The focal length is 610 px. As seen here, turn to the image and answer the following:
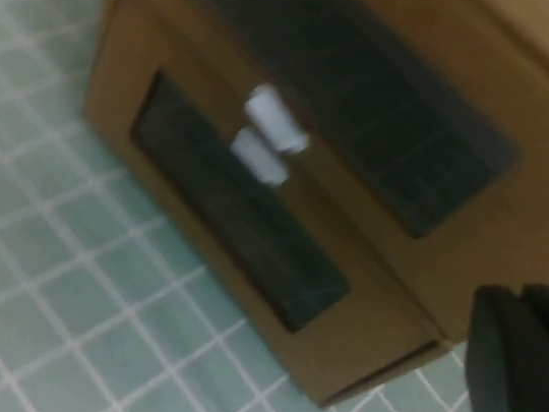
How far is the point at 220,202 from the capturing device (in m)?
0.400

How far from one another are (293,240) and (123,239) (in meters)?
0.131

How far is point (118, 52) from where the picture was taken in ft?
1.317

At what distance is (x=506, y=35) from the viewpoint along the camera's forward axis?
0.232 meters

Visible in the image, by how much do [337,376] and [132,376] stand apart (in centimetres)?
12.6

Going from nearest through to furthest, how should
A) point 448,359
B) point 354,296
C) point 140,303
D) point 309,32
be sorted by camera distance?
point 309,32, point 354,296, point 140,303, point 448,359

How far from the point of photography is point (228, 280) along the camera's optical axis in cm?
42.2

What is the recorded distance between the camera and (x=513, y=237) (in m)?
0.255

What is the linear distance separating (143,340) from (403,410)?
0.192 m

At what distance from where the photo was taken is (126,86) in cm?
41.1

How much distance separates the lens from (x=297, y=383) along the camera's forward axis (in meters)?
0.418

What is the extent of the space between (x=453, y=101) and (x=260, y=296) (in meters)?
0.202

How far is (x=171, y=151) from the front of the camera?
41.3 cm

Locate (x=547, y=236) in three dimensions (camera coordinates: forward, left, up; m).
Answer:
(0.244, -0.108, -0.012)

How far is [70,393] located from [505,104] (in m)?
0.283

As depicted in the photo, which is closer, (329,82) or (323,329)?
(329,82)

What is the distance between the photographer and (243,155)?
1.180 feet

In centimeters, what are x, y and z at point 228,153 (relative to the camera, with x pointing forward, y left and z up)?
(37.4, 2.8, 3.2)

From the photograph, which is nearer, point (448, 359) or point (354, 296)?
point (354, 296)

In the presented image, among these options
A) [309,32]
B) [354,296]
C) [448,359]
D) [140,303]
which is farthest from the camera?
[448,359]

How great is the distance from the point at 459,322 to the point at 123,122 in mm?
263

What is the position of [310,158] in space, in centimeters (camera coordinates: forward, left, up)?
(32.0, -1.9, 2.5)

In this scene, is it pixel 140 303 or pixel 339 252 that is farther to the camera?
pixel 140 303
